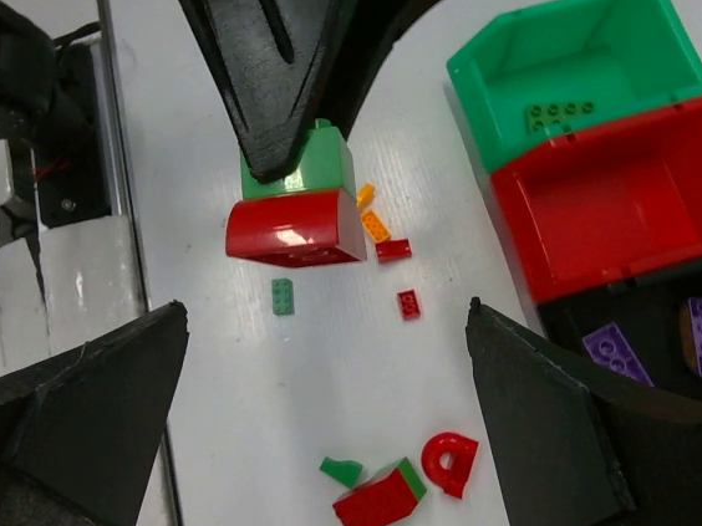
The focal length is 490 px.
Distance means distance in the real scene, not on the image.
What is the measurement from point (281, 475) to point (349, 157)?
13.73 inches

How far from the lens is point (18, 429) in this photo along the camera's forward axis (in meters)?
0.073

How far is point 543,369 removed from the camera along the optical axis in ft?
0.308

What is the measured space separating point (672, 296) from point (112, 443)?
0.466m

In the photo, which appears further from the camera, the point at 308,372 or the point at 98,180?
the point at 98,180

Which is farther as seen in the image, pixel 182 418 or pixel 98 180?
pixel 98 180

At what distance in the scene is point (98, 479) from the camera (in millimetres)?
97

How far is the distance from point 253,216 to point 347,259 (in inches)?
1.31

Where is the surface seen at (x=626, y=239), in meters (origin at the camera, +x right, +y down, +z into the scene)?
(0.250, -0.022, 0.444)

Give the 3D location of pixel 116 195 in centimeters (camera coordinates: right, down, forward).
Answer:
(-23.5, -6.7, 48.2)

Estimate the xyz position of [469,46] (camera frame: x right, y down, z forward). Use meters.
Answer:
(0.107, -0.196, 0.439)

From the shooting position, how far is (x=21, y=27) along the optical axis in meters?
0.383

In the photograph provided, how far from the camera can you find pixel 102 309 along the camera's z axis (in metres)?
0.461

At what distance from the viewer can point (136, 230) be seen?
0.482 m

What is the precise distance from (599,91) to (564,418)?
0.482m

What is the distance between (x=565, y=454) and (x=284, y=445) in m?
0.381

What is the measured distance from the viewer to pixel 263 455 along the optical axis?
1.408ft

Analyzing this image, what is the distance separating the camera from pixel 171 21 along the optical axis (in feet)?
1.730

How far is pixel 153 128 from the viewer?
0.502 m

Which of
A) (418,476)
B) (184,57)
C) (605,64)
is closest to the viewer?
(418,476)

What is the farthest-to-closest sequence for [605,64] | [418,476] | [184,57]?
1. [184,57]
2. [605,64]
3. [418,476]

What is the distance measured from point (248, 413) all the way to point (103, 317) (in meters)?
0.167

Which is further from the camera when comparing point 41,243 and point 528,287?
point 41,243
